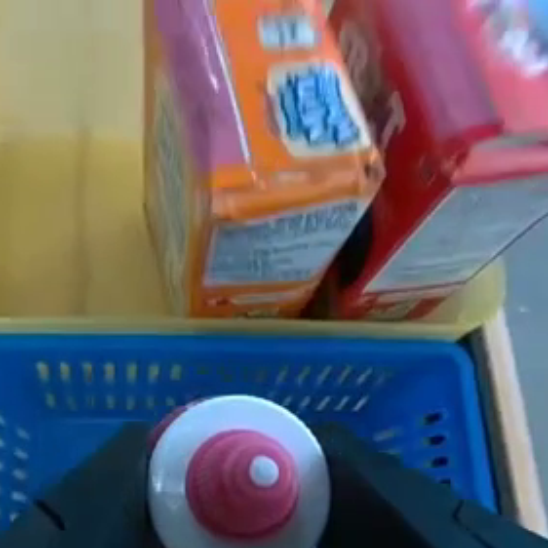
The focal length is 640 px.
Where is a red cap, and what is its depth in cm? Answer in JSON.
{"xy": [225, 484], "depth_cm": 8.7}
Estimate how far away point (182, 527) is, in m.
0.089
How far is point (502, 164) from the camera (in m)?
0.140
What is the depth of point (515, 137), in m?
0.139
